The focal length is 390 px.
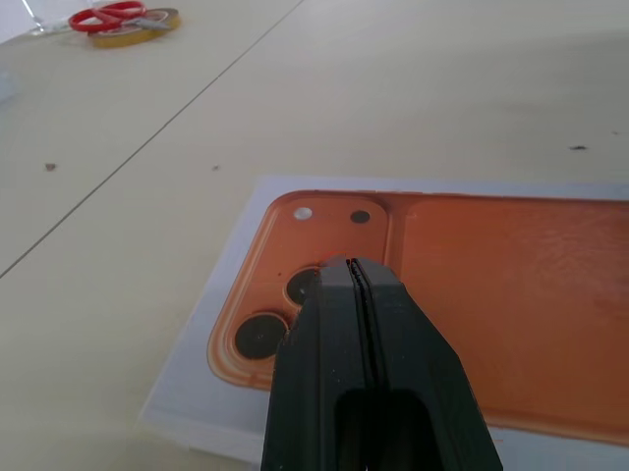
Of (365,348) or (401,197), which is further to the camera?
(401,197)

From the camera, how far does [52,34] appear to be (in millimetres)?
525

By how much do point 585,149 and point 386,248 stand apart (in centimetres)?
11.8

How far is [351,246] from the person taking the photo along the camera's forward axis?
14.3cm

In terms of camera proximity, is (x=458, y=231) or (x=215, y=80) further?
(x=215, y=80)

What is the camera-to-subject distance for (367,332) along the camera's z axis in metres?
0.07

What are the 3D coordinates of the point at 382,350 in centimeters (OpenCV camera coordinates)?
(1.1, 1.8, 6.3)

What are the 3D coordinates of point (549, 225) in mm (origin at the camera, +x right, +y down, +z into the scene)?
(83, -4, 137)

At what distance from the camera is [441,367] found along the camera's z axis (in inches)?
2.47

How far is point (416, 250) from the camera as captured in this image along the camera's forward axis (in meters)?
0.14

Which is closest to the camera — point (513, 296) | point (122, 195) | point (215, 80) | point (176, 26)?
point (513, 296)

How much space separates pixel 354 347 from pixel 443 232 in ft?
0.29

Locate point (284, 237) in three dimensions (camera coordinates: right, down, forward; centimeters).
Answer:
(-1.2, 0.0, 16.0)

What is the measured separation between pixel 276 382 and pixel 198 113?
25.3 cm

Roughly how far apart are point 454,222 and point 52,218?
20.5 centimetres

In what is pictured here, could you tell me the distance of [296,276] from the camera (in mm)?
139

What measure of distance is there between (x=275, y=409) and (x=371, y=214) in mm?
104

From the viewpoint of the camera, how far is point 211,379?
0.399ft

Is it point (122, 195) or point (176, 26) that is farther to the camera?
point (176, 26)

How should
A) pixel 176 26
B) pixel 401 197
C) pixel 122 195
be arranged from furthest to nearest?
pixel 176 26 > pixel 122 195 > pixel 401 197

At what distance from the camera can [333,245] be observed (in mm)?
145

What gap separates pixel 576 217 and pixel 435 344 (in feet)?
0.35

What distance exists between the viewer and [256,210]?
0.18m
